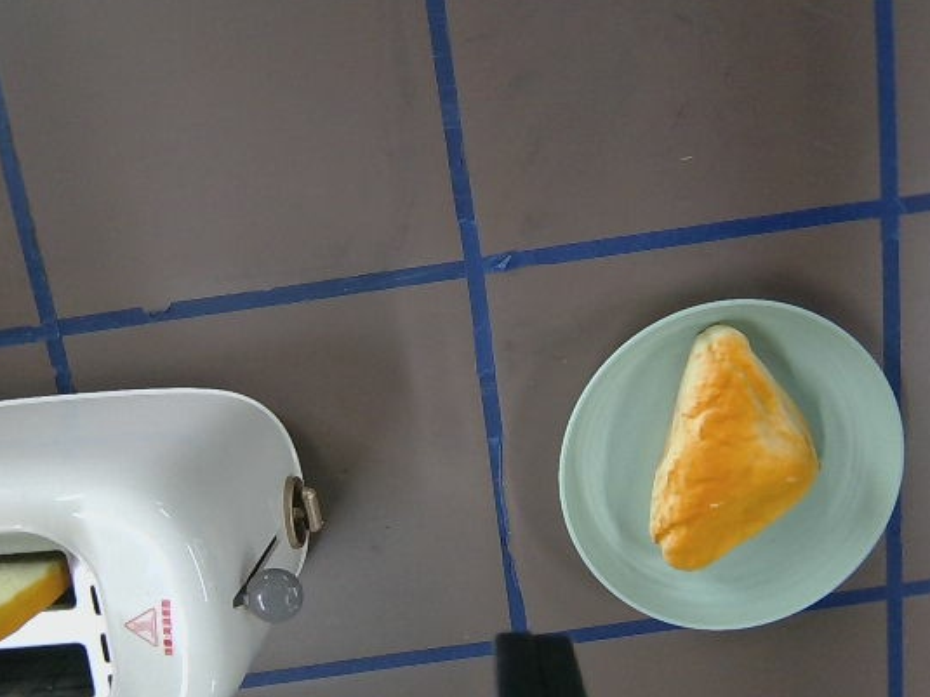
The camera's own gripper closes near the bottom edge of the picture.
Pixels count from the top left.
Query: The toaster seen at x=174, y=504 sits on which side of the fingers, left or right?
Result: Left.
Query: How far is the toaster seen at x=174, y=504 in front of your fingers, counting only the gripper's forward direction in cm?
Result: 17.5 cm.
